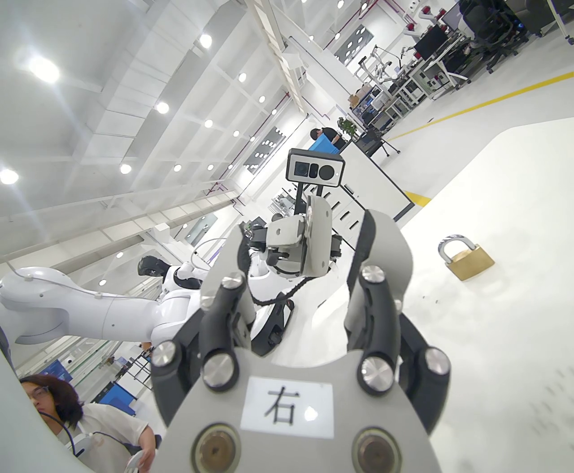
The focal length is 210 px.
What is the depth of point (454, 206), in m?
0.376
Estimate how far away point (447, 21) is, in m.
3.342
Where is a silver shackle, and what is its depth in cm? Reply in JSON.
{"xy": [465, 240], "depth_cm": 24.8}
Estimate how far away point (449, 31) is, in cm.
349.4
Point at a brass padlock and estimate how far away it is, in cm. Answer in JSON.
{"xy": [471, 261], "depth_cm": 25.0}
